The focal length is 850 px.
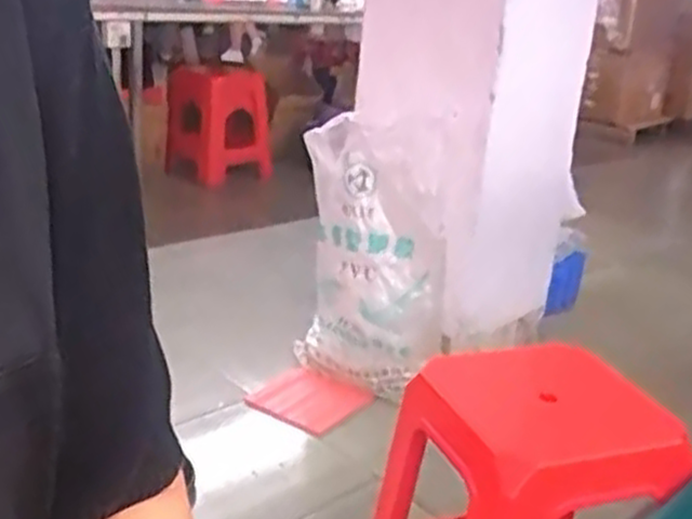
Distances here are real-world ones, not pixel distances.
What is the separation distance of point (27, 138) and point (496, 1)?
5.143ft

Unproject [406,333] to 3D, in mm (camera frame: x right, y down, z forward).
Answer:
(131, 162, 1849)

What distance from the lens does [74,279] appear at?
0.908 ft

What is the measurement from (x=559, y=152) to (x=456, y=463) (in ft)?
4.001

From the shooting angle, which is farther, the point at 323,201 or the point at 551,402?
the point at 323,201

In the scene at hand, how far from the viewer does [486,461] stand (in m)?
0.946

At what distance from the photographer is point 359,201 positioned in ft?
6.062

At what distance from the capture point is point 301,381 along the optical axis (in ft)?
6.671

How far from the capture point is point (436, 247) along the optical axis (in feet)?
5.944

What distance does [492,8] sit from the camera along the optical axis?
1704 millimetres

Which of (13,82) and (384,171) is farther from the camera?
(384,171)

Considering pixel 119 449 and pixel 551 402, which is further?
pixel 551 402

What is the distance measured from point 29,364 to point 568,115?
190.8 cm

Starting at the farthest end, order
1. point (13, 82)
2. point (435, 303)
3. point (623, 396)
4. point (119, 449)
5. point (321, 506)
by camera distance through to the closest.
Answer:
1. point (435, 303)
2. point (321, 506)
3. point (623, 396)
4. point (119, 449)
5. point (13, 82)

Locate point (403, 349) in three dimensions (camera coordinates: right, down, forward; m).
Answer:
(0.125, 0.194, 1.824)

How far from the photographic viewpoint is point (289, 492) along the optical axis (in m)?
1.756

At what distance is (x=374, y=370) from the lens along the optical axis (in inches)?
74.01

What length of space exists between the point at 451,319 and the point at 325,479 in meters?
0.501

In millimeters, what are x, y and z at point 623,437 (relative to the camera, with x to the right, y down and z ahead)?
(330, 212, 1002)

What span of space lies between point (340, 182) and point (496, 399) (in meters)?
0.936

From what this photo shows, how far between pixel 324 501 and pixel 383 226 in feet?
1.910

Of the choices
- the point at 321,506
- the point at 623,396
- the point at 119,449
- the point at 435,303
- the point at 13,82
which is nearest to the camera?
the point at 13,82

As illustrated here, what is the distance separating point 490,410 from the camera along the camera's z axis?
3.346 feet
